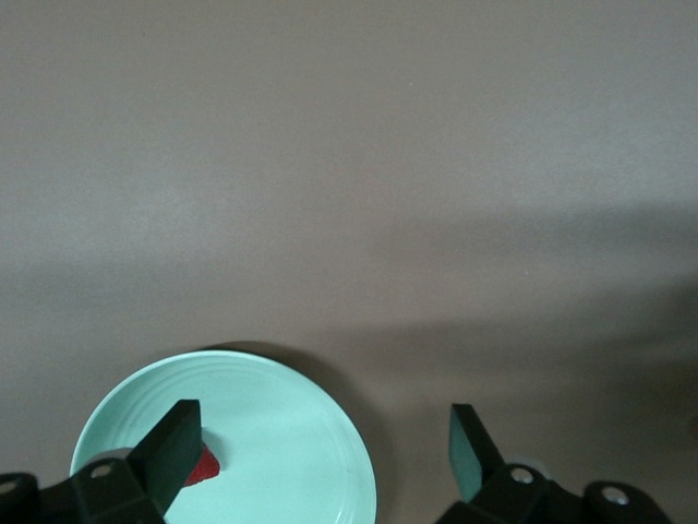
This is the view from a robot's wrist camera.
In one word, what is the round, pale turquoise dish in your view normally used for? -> Serving
How much distance separates the camera from the plate at 307,436 in millimeters? Use a full sentence. -> The plate at 307,436 has a depth from the camera of 285 mm.
Tell me the distance between the camera and the surface at 33,464. Give it in millimeters. Use a full sentence. -> The camera sees the surface at 33,464 at a depth of 300 mm.
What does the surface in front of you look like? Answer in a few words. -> Plain, smooth and greyish
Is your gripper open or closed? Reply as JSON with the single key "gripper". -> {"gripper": "open"}
Quick sanity check: the surface at 127,287 more than 140 mm out from the camera? -> Yes.
